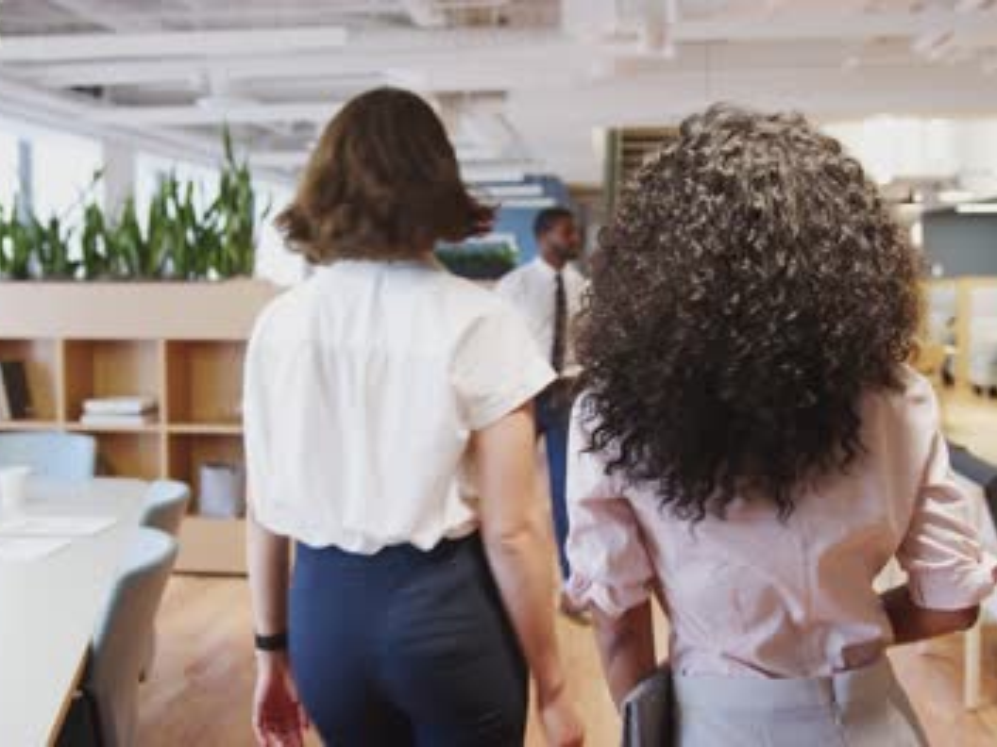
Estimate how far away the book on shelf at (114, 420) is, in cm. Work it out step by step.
Opposite edges: (80, 421), (156, 421)
Real span ~ 34.1 cm
Span in the image = 156 - 80 = 76 px
Focal length ~ 1140 px
Depth = focal length * real span / span in the image = 1140 * 34.1 / 76 = 511.5 cm
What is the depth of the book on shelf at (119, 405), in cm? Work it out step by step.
Opposite edges: (82, 405), (157, 405)
Real span ~ 33.9 cm
Span in the image = 157 - 82 = 75 px
Depth = focal length * real span / span in the image = 1140 * 33.9 / 75 = 515.3 cm
